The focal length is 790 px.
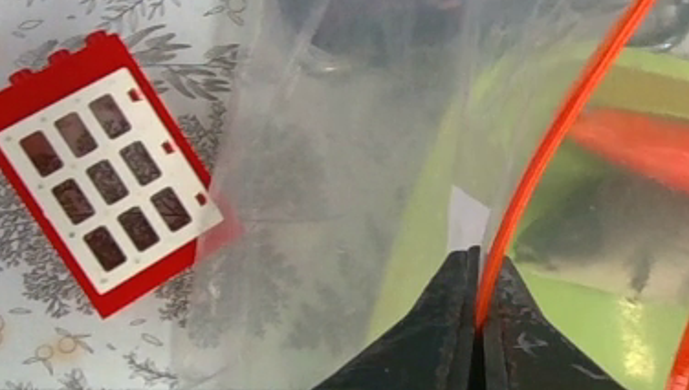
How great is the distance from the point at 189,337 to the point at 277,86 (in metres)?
0.15

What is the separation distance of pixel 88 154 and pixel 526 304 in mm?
254

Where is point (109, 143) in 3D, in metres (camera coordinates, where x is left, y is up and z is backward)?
(0.090, 0.021, -0.331)

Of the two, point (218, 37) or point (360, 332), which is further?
point (218, 37)

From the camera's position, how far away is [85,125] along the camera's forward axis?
12.95 inches

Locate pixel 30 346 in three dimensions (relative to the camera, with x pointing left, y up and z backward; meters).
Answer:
(0.126, -0.062, -0.355)

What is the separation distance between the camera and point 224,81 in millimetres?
371

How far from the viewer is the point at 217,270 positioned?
1.190 ft

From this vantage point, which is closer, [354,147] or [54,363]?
[354,147]

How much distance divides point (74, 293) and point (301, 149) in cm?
15.2

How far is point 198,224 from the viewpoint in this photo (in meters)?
0.33

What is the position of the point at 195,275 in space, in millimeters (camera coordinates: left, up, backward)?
(62, -35, -361)

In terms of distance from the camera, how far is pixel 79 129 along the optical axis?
0.33 metres

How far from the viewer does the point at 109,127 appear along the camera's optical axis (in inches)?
13.03

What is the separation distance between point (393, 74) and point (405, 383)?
0.565 feet

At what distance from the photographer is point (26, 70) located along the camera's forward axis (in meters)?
0.33

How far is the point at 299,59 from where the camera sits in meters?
0.26

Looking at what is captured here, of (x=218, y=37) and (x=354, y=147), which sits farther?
(x=218, y=37)

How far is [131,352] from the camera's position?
1.180 ft

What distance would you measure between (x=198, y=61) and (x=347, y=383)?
0.30 m

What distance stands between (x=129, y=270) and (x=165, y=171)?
0.04 metres
